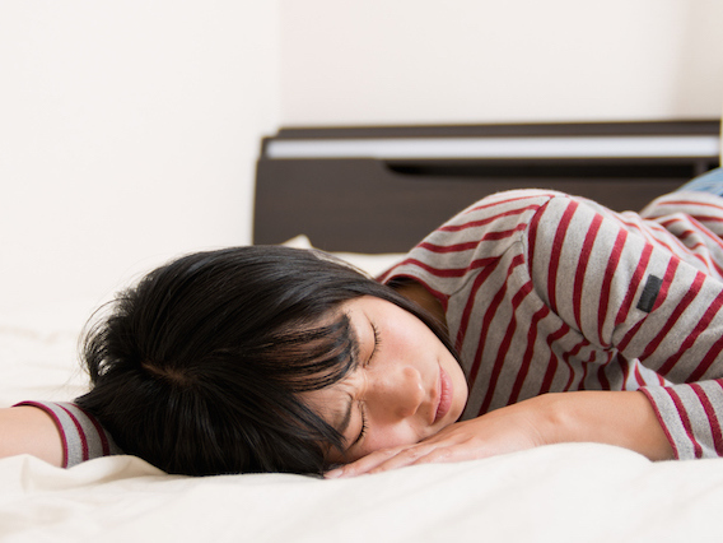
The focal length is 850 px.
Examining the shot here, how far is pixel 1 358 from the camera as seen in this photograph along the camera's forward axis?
97cm

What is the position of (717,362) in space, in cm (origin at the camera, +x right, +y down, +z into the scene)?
(29, 7, 72)

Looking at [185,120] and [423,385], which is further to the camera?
[185,120]

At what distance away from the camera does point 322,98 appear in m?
2.39

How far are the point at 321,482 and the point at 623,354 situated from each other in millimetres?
360

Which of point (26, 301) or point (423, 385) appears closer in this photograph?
point (423, 385)

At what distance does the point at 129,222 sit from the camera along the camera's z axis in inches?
65.2

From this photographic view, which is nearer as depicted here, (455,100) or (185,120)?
(185,120)

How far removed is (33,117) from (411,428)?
0.98m

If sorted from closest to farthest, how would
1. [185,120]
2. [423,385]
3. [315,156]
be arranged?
[423,385] → [185,120] → [315,156]

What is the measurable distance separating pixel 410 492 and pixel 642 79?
1910 mm

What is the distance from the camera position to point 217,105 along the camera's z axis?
203 cm

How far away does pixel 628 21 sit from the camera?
2.16 m

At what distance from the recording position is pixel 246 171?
7.29 feet

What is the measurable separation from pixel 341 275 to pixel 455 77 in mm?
1680

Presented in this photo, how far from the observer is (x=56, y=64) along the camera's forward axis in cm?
142

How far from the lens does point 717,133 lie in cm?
206

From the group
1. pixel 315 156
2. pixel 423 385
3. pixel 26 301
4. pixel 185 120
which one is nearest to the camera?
pixel 423 385

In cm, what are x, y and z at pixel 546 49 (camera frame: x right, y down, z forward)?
(47, -57, 222)

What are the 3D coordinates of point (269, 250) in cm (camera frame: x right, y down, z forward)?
(-8, -2, 72)

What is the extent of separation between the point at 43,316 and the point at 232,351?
0.68 metres

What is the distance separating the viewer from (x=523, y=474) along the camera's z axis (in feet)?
1.74

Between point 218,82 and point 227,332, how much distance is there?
1.53 m
